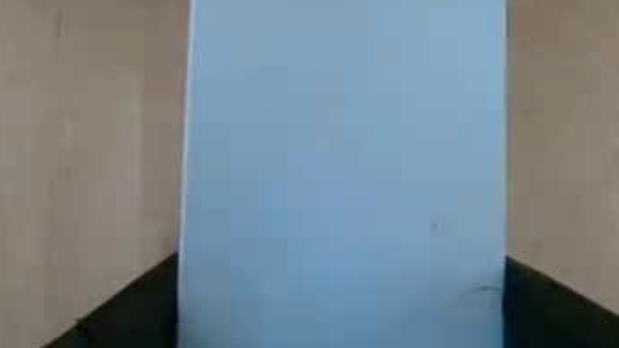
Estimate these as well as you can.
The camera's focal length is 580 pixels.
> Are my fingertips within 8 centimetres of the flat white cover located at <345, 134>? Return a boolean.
True
